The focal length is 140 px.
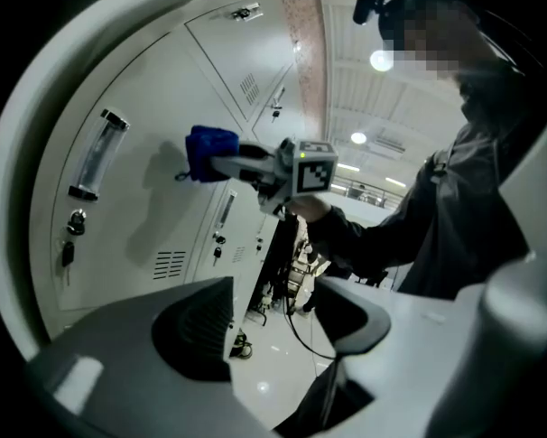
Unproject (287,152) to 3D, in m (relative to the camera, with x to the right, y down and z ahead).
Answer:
(0.022, -0.106, 0.201)

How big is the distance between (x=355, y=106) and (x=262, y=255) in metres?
4.576

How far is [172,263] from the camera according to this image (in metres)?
0.237

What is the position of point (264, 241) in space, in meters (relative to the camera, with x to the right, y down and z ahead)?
(-0.046, 0.121, 0.720)

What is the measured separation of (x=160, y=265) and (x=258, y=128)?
1.383 feet

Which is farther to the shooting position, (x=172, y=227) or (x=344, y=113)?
(x=344, y=113)

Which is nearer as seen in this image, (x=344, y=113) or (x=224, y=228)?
(x=224, y=228)

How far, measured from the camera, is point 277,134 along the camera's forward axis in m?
0.472

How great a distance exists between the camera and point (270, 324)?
1.504 metres

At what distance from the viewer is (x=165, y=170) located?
175mm

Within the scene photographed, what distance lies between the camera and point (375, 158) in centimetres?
386.0

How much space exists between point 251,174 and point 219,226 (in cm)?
21.5

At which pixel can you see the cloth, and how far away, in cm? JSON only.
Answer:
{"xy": [207, 153], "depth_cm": 16.2}

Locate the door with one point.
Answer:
[137,203]

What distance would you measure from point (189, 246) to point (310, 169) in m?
0.283

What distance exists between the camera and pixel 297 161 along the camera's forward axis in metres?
0.162

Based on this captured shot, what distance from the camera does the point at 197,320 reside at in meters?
0.065

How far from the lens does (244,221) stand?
1.520 ft
